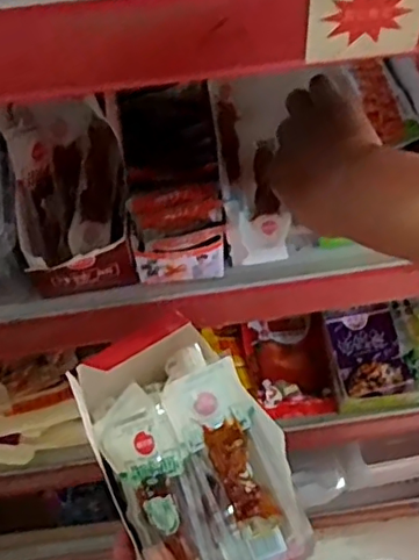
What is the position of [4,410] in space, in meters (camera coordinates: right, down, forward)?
(-0.241, 0.154, 0.775)

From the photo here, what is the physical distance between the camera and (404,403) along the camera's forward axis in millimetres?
793

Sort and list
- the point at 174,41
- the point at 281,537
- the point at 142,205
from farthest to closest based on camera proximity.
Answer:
the point at 142,205, the point at 281,537, the point at 174,41

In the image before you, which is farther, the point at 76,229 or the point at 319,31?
the point at 76,229

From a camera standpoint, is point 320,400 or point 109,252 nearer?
point 109,252

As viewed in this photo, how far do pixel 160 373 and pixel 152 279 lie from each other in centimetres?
10.8

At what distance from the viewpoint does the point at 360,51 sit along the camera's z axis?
32.1 centimetres

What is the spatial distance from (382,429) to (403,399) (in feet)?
0.331

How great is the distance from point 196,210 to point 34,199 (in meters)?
0.134

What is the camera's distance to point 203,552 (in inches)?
15.86

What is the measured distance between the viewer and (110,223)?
54.4cm

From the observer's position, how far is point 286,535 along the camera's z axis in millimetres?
400

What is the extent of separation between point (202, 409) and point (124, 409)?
0.055m

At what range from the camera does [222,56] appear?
0.997ft

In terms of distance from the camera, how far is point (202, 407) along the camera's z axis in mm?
423

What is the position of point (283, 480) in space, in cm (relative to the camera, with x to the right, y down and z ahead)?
(4.6, 12.3, 40.0)

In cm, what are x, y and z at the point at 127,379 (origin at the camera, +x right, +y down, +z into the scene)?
(-6.0, 7.2, 47.8)

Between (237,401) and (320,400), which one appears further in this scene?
(320,400)

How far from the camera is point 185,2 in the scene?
290 millimetres

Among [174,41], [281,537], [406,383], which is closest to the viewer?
[174,41]

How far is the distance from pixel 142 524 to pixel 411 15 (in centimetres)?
32.9

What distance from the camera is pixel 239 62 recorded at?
0.306m

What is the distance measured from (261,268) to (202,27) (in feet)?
0.993
